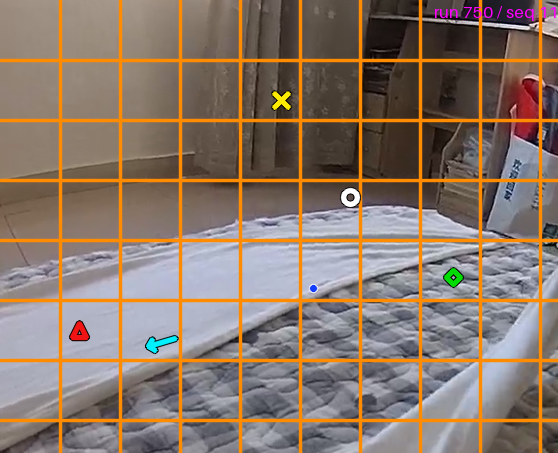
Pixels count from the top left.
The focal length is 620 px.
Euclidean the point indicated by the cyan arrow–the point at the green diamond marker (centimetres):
23.7
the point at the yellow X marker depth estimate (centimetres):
247.4
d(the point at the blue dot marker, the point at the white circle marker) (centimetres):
195.6
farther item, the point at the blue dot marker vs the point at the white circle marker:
point at the white circle marker
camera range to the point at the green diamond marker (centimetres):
45.2
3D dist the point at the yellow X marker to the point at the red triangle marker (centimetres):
220.0
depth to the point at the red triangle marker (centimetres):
34.9
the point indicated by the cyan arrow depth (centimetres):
32.9
